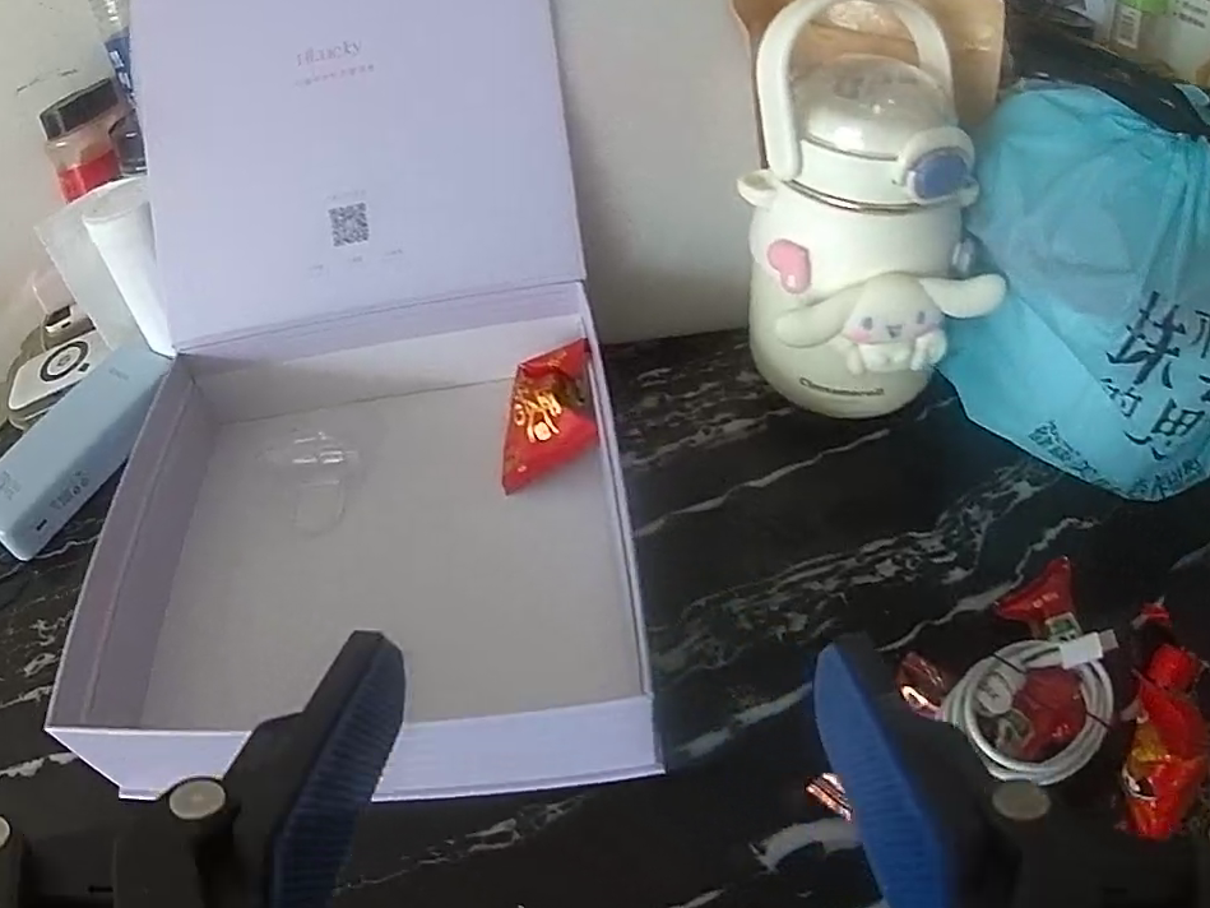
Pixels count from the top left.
[request] Is a rightward sweep from the image centre the one that risks meeting the pale blue rectangular power bank at x=60, y=457? Answer in JSON.
[reply] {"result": "no"}
[request] From the camera's view, can you rule out the pale blue rectangular power bank at x=60, y=457 being to the left of the red foil candy packet at x=546, y=425? Answer in JSON.
[reply] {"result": "no"}
[request] Moving the open lilac cardboard gift box at x=385, y=579 away from the photo's centre by pushing: which side is the pusher on, right or left? Answer in JSON.
[reply] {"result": "right"}
